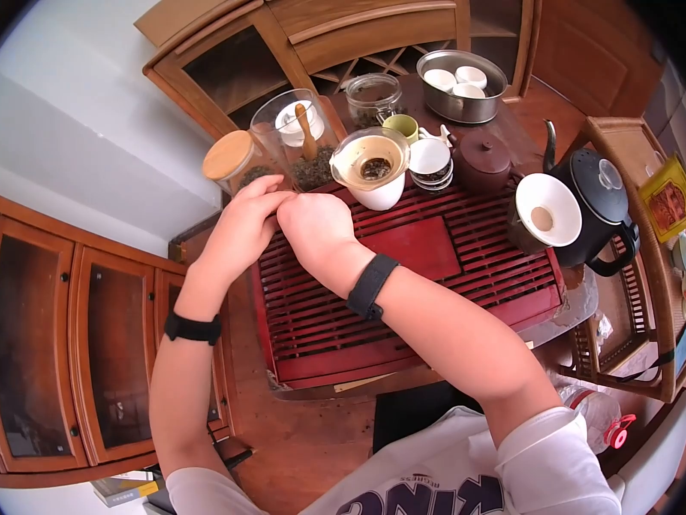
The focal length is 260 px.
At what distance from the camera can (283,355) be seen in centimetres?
34.0

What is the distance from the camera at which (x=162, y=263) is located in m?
0.833

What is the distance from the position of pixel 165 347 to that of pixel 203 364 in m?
0.047

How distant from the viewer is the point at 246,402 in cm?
105.4

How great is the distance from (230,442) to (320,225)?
4.331ft

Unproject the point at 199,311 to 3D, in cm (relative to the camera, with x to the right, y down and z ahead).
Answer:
(-14.6, 5.3, 23.5)

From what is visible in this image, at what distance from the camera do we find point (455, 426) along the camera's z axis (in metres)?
0.309

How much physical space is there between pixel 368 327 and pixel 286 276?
13.7 cm

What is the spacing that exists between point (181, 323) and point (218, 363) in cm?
101.6

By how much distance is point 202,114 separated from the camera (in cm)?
73.0

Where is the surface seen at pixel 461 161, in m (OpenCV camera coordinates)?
(0.158, -0.129, 0.309)

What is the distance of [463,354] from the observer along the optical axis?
0.183 meters

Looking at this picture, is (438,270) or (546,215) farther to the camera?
(438,270)

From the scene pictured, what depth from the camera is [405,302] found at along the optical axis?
21.8cm

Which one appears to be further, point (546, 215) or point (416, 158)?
point (416, 158)

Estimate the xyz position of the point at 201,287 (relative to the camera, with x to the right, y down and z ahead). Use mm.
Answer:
(-144, 29, 241)

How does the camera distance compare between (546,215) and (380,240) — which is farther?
(380,240)

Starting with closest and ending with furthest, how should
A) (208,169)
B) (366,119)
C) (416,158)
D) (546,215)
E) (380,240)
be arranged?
(546,215) → (416,158) → (380,240) → (208,169) → (366,119)

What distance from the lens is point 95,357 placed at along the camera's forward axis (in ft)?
2.627

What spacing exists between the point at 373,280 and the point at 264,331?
20.2cm

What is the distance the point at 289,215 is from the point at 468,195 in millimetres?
233

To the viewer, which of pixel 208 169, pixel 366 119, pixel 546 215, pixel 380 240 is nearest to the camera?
pixel 546 215

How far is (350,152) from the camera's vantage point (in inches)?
11.36
